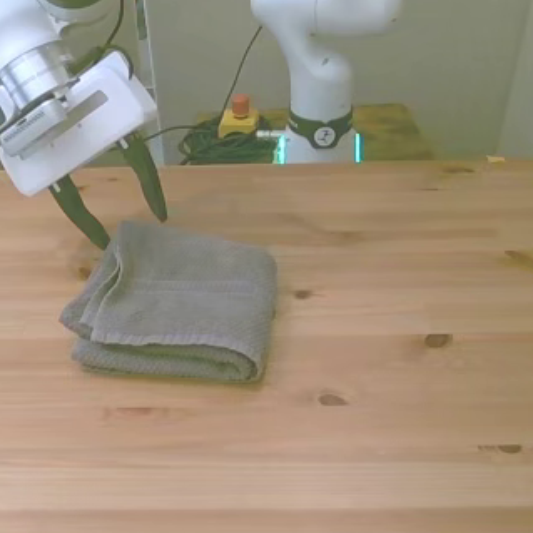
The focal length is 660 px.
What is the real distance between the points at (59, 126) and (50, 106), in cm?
2.8
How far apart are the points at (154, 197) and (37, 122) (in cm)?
15.2
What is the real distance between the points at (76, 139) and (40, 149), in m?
0.05
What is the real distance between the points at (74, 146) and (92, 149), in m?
0.02
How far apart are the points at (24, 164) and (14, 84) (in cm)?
10.1
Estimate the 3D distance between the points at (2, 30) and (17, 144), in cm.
13.0
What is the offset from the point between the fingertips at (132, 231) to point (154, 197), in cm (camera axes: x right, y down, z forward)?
2.8, -3.7, -3.0
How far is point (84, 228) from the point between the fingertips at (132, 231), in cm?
5.8
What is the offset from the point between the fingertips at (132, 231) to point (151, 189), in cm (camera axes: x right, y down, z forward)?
2.4, -4.6, -3.2
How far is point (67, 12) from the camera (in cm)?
68.2
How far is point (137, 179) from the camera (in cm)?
71.4
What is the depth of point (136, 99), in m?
0.68
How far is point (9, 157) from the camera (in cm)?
75.5
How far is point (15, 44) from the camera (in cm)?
68.4
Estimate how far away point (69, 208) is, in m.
0.76
